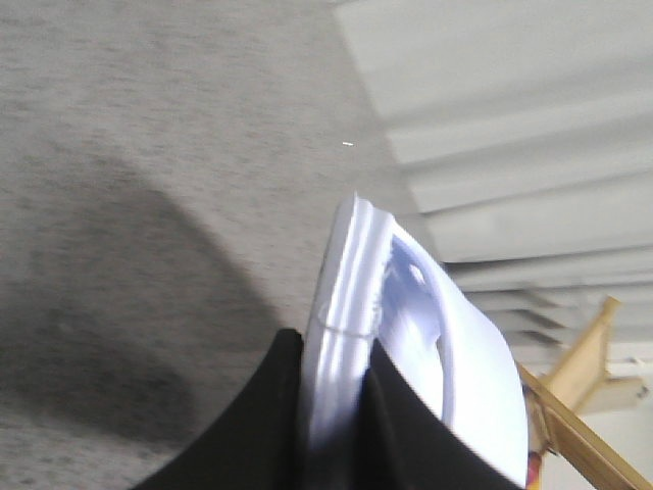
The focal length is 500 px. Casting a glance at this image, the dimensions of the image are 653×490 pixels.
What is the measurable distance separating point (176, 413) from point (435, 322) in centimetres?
14.3

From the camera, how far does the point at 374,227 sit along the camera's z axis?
0.340 feet

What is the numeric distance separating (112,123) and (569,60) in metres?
0.483

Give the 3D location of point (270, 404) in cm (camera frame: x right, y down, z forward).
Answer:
(-0.9, 2.9, 8.1)

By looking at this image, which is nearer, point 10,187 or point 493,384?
point 493,384

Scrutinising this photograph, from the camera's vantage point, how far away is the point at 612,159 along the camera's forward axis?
0.638m

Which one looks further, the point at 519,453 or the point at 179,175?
the point at 179,175

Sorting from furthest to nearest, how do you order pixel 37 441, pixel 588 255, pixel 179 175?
1. pixel 588 255
2. pixel 179 175
3. pixel 37 441

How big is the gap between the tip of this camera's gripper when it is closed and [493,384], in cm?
5.9

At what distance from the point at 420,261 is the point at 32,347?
13.5cm

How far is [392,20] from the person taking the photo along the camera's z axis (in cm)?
48.7

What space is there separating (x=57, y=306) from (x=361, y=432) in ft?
0.459

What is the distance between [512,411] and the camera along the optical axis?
0.154m

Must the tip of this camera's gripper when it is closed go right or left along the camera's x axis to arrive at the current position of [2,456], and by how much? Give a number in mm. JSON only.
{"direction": "left", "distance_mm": 102}

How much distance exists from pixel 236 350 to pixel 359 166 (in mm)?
282

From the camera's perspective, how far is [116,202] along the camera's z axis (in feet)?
0.705

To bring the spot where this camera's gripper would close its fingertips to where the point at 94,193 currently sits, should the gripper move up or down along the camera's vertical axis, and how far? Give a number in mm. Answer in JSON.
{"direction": "up", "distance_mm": 46}

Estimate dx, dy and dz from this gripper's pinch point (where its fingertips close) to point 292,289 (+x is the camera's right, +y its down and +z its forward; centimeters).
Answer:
(-2.4, 1.3, 23.7)

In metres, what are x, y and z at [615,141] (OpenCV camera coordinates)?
(0.350, -0.101, 0.616)

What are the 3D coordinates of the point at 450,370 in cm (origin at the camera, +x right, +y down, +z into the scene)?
(3.2, 3.8, 13.1)

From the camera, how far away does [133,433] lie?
0.692 ft

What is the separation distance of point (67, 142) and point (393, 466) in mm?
180

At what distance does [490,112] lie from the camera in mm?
589

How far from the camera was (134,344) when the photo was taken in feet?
0.708

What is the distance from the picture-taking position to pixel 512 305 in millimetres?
1077

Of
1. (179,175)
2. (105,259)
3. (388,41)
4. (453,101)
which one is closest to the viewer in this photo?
(105,259)

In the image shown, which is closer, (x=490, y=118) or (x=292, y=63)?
(x=292, y=63)
